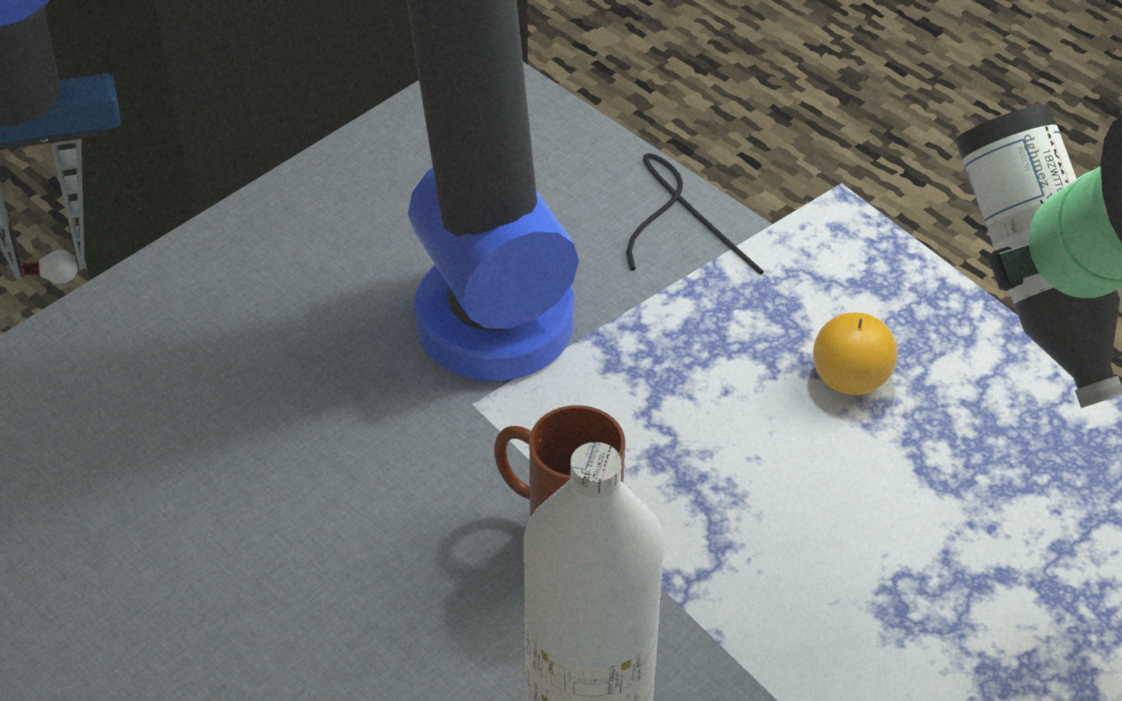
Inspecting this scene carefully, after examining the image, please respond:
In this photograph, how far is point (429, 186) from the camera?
1.565 meters

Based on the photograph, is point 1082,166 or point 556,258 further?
point 1082,166

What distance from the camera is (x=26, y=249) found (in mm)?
3053

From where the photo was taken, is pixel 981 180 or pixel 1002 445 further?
pixel 1002 445

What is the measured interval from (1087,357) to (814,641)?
30.5cm

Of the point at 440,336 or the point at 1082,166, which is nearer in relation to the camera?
the point at 440,336

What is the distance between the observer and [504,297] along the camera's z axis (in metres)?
1.547

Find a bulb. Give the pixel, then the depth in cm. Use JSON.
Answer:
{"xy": [53, 266], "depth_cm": 137.5}

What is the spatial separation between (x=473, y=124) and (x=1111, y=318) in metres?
0.477

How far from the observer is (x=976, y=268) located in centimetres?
303.2

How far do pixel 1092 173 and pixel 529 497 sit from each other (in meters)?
0.524

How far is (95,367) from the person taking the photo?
63.76 inches

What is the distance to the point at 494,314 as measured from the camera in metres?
1.556

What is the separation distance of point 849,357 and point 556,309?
24.7 centimetres

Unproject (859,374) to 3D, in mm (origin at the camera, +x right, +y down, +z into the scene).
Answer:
(241, 19, 1561)

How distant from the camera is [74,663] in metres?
1.423

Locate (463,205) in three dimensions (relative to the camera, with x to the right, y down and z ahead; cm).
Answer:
(-7.6, -11.2, 149.8)

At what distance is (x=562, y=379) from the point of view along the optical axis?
1.612m
